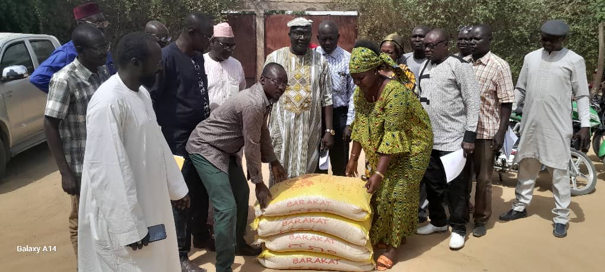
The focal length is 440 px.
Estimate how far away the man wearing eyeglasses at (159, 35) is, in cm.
482.8
